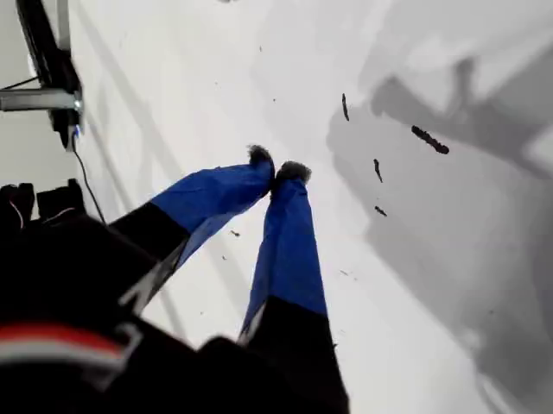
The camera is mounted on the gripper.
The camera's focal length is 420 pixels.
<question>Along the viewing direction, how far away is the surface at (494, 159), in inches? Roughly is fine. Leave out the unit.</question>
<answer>4</answer>
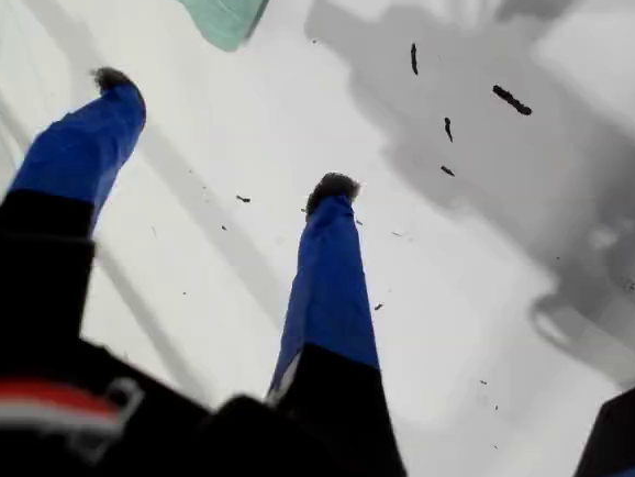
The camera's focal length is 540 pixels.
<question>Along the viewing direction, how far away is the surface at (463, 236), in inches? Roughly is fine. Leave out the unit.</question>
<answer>8</answer>
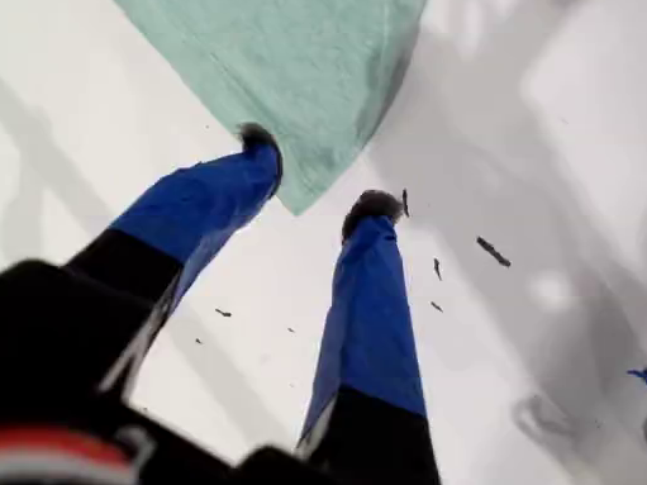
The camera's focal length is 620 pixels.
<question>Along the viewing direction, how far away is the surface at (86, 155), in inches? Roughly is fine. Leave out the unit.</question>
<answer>13</answer>
